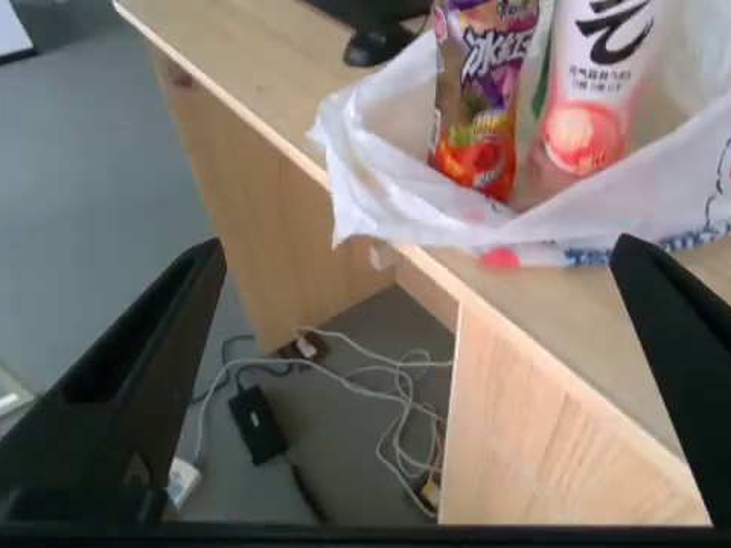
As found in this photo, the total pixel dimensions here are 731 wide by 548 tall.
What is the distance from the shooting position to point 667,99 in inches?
13.24

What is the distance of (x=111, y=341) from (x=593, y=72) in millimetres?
280

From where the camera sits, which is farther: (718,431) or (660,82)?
(660,82)

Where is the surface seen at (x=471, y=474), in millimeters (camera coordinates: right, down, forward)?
(101, 191, 466)

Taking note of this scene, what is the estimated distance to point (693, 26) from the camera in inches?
12.54

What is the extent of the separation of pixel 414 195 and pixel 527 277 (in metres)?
0.088

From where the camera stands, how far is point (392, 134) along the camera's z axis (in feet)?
1.188

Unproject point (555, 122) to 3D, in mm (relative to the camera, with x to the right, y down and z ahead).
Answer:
(119, -95, 303)

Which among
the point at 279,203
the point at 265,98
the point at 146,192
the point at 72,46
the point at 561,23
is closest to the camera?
the point at 561,23

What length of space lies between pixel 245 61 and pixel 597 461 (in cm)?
55.0

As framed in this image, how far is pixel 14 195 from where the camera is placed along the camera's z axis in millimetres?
2060

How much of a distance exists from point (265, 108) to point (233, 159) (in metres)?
0.541

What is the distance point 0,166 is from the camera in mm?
2227

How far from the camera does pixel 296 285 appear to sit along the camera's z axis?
1312 mm

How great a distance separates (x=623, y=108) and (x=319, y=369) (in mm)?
1172

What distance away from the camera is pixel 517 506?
1.346 ft

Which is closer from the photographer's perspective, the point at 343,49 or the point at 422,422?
the point at 343,49

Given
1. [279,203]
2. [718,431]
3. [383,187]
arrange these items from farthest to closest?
[279,203] → [383,187] → [718,431]

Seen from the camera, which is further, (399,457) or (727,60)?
(399,457)

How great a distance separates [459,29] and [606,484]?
0.276 m

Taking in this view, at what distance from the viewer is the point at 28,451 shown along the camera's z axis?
67 millimetres

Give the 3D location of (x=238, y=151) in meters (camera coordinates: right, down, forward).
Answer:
(-0.255, -0.247, 1.007)

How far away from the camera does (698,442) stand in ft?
0.285
